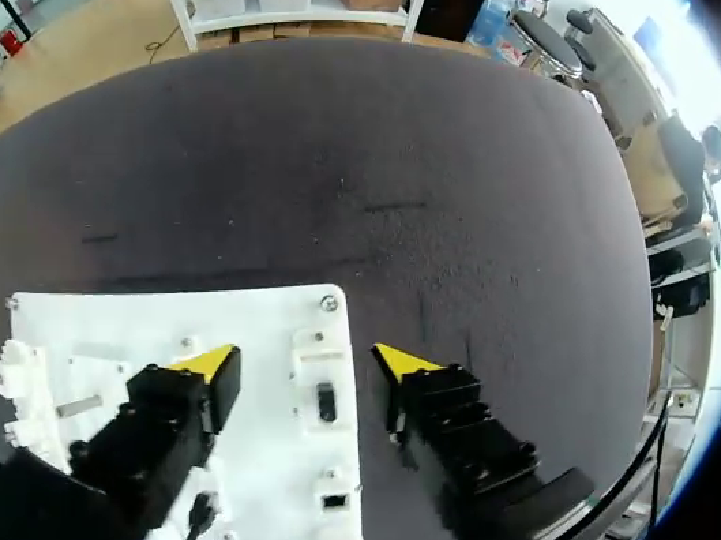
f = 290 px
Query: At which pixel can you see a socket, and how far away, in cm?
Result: [326, 402], 12.7 cm
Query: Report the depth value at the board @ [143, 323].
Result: 13.9 cm
